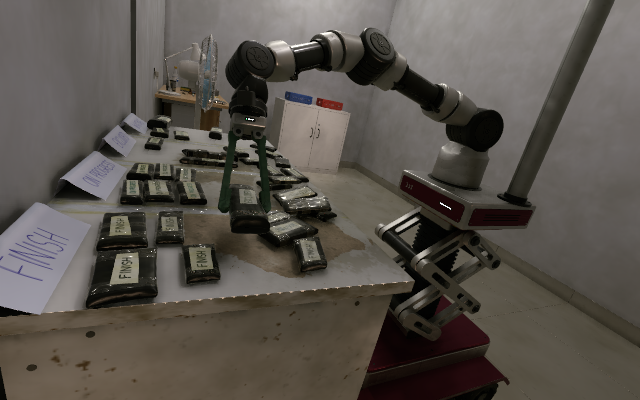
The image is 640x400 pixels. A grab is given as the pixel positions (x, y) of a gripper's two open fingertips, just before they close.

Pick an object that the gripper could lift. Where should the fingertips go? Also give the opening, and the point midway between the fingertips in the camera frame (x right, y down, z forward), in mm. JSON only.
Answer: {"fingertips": [[83, 281], [165, 273]], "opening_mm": 90, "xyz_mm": [-251, 101, 394]}

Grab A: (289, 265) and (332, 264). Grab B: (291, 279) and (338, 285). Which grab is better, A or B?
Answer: A

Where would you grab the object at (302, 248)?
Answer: [[289, 255], [328, 258]]

